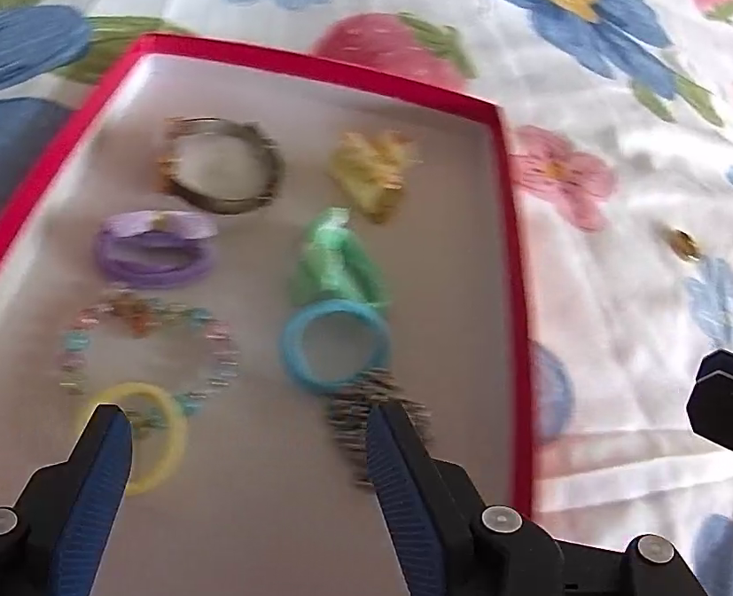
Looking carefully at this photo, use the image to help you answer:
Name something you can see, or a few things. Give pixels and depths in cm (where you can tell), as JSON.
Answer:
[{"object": "bead bracelet", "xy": [222, 352]}, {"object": "yellow hair tie", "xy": [176, 450]}, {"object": "watch", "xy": [270, 179], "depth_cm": 28.3}, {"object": "gold ring", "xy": [682, 241]}, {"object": "red-rimmed tray", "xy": [515, 290], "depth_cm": 25.5}, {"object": "metal chain", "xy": [359, 410]}]

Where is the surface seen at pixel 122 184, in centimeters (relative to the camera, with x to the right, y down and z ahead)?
(-12.3, -5.8, 25.9)

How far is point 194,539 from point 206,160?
195mm

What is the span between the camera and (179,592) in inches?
6.54

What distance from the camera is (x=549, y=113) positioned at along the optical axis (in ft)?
1.280

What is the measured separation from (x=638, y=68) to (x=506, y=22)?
0.584 feet

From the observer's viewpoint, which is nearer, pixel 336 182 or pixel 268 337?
pixel 268 337

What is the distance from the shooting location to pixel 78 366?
7.92 inches

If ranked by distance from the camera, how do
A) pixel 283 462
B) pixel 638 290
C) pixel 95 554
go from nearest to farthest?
pixel 95 554
pixel 283 462
pixel 638 290

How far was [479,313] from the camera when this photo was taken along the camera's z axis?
0.884 feet

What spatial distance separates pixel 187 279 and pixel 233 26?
233mm

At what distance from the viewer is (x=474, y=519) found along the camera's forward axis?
0.083 meters

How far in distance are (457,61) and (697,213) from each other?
22.9 centimetres

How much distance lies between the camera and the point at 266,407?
0.215 meters

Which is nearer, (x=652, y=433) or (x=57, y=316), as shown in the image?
(x=57, y=316)

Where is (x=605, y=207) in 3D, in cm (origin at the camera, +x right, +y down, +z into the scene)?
(16.8, -5.9, 35.5)

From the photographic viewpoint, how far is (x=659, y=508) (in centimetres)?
23.2

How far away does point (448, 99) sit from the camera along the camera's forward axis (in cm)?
33.4
